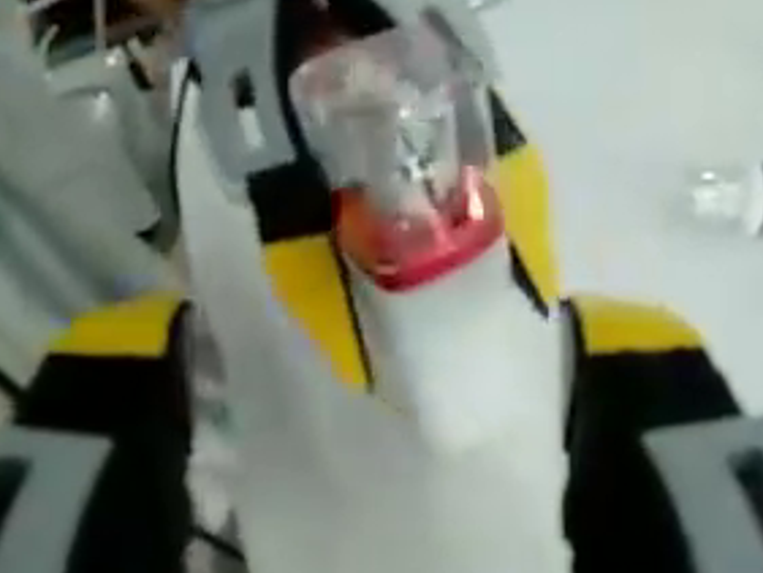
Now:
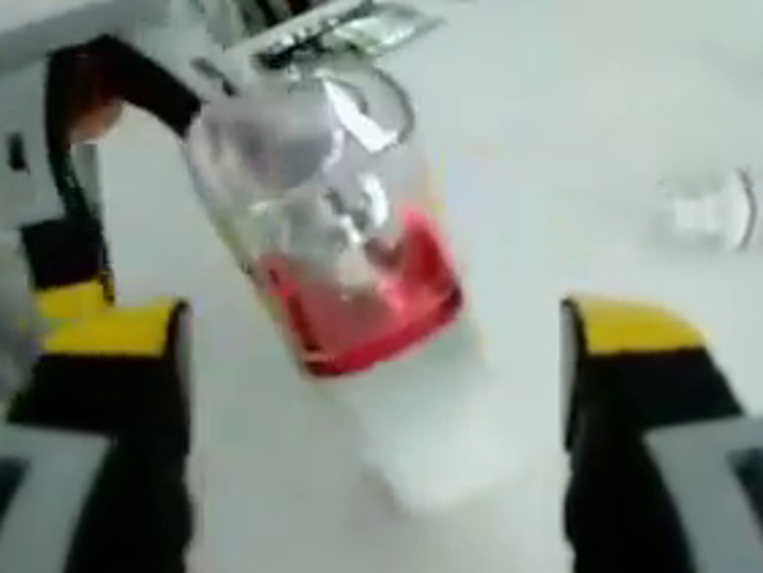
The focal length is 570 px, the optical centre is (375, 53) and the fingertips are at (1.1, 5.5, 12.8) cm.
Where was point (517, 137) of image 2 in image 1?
[564, 112]
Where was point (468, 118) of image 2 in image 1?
[521, 91]
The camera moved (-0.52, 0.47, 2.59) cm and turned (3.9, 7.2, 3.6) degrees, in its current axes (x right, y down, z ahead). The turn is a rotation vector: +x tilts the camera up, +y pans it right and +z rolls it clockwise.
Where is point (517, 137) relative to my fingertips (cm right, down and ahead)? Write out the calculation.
Same point in image 1: (564, 112)
Lens distortion: too large to triangulate
Depth ≈ 33.1 cm
Right of the camera ≈ 8.5 cm
Down from the camera ≈ 5.0 cm
From the fingertips = (right, down, depth) - fingertips = (8.5, 5.0, 33.1) - (1.1, 5.5, 12.8) = (7.4, -0.5, 20.3) cm
Between the fingers? no
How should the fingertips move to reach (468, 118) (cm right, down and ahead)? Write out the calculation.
Same point in image 1: (521, 91)
Lens distortion: too large to triangulate
Depth ≈ 36.1 cm
Right of the camera = (x - centre x) · depth / focal length = (468 - 375) · 36.1 / 570 = 5.9 cm
Down from the camera = (y - centre y) · depth / focal length = (118 - 53) · 36.1 / 570 = 4.1 cm
From the fingertips = (right, down, depth) - fingertips = (5.9, 4.1, 36.1) - (1.1, 5.5, 12.8) = (4.8, -1.4, 23.3) cm
Between the fingers? no
